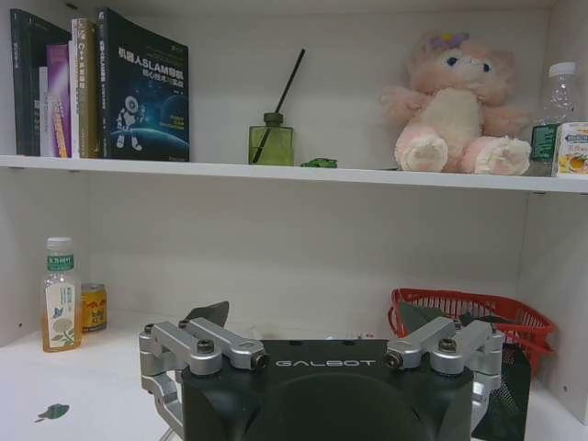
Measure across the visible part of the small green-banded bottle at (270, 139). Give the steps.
Actual span ≈ 8.8 cm
Endpoints: (249, 139), (292, 139)
Apparent span = 292 - 249 = 43 px
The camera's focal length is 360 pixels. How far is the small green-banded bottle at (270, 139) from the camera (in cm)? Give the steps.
Distance from the camera = focal length · actual span / apparent span = 360 · 8.8 / 43 = 73.7 cm
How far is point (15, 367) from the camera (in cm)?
57.8
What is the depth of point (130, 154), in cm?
63.4
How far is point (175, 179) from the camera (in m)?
0.61
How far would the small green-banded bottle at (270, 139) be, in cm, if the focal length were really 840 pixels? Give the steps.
Distance from the camera = focal length · actual span / apparent span = 840 · 8.8 / 43 = 171.9 cm
